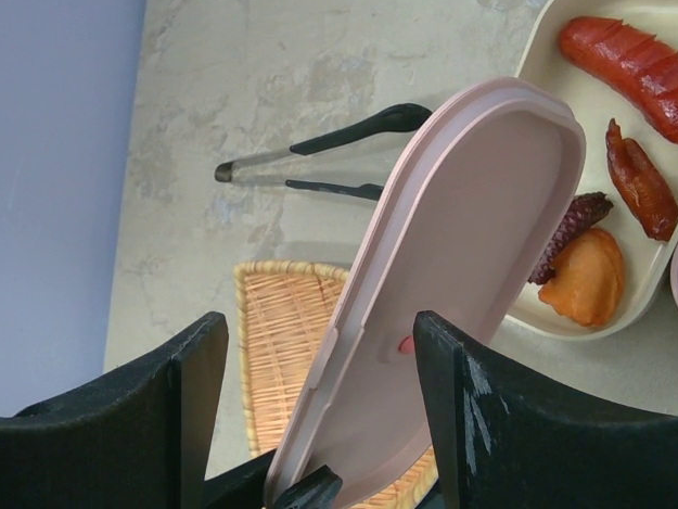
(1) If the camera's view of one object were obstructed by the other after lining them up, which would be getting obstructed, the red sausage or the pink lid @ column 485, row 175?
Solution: the red sausage
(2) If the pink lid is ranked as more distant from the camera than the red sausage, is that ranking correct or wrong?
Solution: wrong
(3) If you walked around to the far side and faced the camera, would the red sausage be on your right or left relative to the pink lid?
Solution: left
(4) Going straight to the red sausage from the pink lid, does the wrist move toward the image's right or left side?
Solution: right
